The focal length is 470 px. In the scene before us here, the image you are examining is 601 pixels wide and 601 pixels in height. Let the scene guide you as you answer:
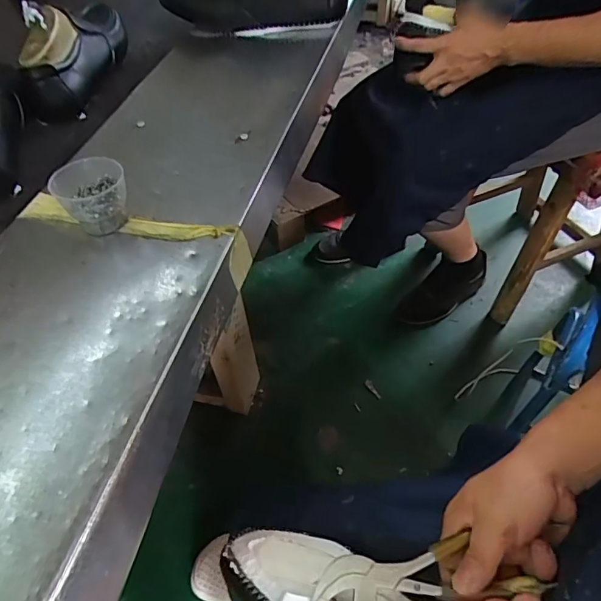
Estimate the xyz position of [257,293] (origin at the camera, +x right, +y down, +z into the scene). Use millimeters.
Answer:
(-112, -18, 1237)

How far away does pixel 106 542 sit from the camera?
0.959ft

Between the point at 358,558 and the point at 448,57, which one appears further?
the point at 448,57

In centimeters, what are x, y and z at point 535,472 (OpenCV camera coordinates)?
(17.8, 13.1, 35.8)

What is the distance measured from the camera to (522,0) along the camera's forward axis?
3.082 feet

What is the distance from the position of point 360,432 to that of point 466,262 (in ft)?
1.583

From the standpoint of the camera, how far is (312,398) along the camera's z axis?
3.555 feet

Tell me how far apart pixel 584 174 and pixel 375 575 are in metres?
0.847

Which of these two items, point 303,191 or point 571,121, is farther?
point 303,191

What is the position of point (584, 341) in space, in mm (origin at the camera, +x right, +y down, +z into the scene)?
(365, 53, 609)

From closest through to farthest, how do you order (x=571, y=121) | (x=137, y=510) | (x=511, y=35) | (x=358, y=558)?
1. (x=137, y=510)
2. (x=358, y=558)
3. (x=511, y=35)
4. (x=571, y=121)

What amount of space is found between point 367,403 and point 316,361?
6.35 inches

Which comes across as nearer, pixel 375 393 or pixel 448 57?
pixel 448 57

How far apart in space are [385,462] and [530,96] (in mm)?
734

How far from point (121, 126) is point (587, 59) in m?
0.680

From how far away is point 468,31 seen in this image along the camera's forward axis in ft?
2.435

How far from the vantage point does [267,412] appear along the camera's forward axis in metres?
1.055

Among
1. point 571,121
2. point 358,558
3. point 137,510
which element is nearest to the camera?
point 137,510

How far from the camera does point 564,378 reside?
60.6 cm

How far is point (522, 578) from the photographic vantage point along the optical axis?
0.347 meters

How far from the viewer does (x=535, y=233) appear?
1026 millimetres

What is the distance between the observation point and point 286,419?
3.452 feet

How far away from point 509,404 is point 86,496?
2.946 ft
